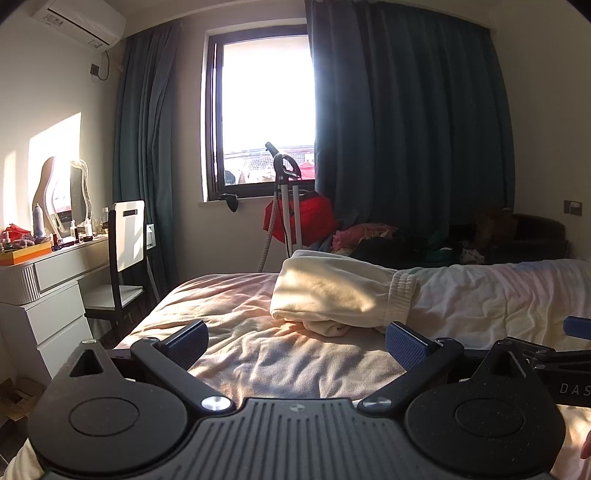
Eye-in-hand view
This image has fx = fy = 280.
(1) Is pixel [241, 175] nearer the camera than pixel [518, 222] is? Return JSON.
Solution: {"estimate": false}
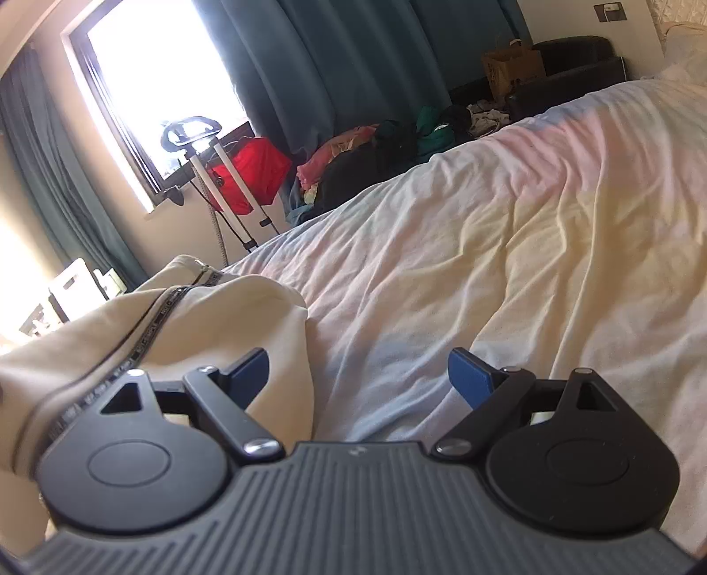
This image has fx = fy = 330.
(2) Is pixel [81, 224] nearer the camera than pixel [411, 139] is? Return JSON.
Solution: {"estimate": false}
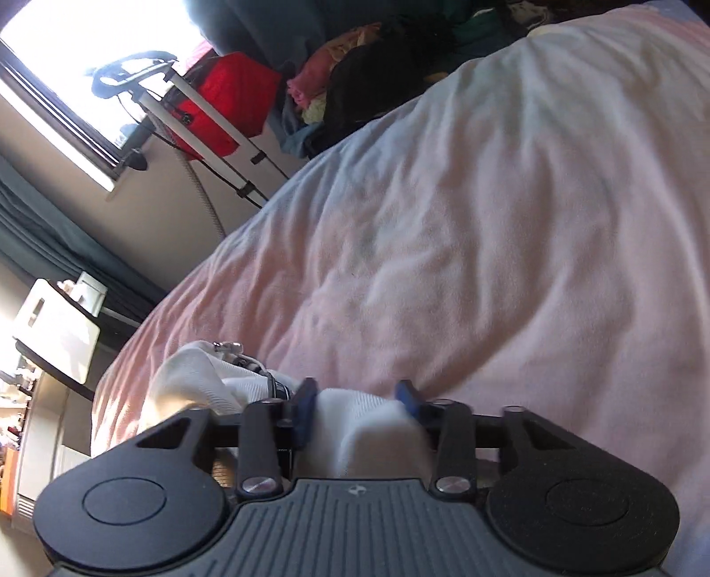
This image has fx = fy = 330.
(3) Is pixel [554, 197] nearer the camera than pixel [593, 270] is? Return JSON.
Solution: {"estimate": false}
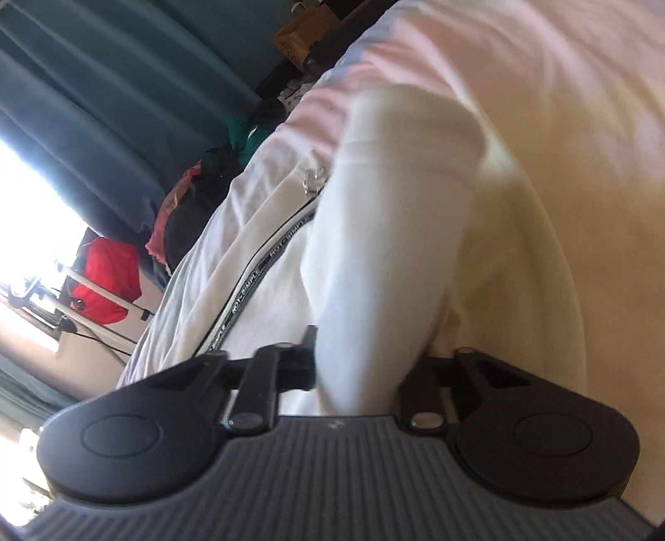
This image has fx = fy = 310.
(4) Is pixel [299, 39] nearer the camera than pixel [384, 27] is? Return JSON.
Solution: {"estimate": false}
